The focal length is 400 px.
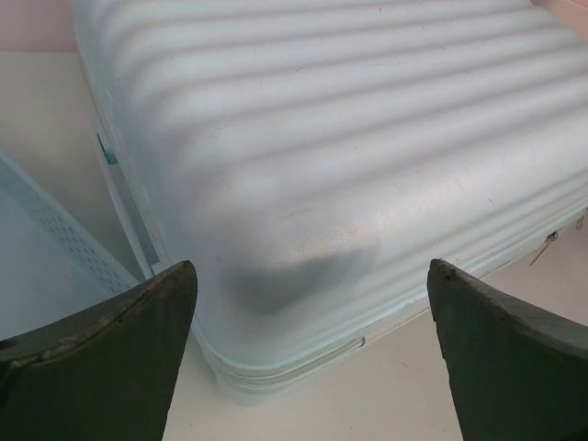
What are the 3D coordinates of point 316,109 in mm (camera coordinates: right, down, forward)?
(13, -61, 218)

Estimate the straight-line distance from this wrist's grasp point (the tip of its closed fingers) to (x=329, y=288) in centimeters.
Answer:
4.3

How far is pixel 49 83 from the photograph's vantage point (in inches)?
21.09

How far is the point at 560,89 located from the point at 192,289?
291 millimetres

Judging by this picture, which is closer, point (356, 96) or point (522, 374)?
point (522, 374)

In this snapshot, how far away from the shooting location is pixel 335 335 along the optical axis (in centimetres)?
24.0

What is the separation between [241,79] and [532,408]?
203 millimetres

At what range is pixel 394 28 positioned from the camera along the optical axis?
284mm

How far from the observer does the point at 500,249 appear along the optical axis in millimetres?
307

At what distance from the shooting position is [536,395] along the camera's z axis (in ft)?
0.24

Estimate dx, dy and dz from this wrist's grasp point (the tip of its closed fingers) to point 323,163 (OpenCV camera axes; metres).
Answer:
(0.008, -0.047, 0.049)

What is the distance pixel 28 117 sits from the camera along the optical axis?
19.58 inches

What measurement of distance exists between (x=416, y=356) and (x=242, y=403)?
18.5cm

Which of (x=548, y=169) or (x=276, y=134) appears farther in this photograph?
(x=548, y=169)

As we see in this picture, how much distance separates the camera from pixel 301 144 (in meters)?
0.20

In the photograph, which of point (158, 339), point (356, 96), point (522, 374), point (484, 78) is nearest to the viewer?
point (522, 374)

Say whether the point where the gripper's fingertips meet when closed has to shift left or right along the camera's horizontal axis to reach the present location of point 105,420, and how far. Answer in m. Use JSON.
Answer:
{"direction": "left", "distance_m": 0.048}

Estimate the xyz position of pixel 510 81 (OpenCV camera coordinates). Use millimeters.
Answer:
(153, -98, 269)

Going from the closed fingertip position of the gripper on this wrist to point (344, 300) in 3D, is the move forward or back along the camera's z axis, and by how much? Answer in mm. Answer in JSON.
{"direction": "forward", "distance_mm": 57}

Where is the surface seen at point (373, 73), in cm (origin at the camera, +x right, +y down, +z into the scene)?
(5.0, -9.2, 24.6)

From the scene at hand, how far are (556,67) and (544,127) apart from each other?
83 mm

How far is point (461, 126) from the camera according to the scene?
0.23 metres

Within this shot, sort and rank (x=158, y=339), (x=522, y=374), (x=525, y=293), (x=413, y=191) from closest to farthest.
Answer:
(x=522, y=374), (x=158, y=339), (x=413, y=191), (x=525, y=293)

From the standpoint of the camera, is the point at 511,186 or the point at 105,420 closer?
the point at 105,420

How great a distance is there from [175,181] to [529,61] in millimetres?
277

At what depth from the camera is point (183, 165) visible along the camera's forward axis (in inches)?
7.68

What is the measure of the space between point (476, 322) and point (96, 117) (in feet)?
1.76
